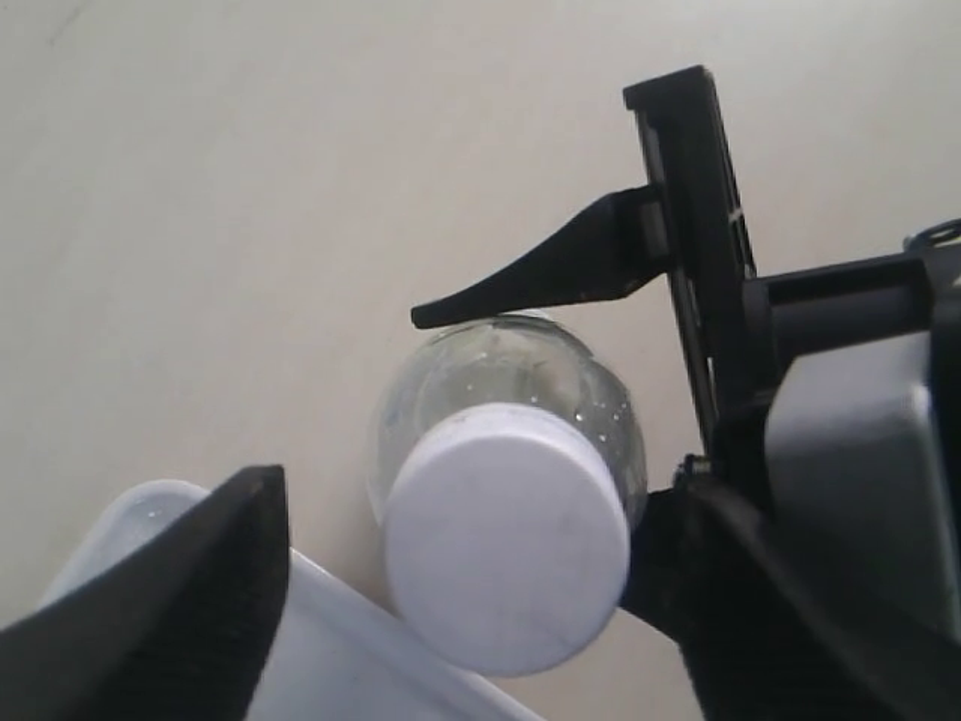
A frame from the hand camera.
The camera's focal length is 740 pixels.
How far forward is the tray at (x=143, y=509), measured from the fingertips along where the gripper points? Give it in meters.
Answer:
Around 0.182 m.
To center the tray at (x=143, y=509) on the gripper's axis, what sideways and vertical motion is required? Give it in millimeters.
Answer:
Left by 151 mm and down by 121 mm.
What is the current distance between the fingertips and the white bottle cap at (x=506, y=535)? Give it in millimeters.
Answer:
Around 7 mm.
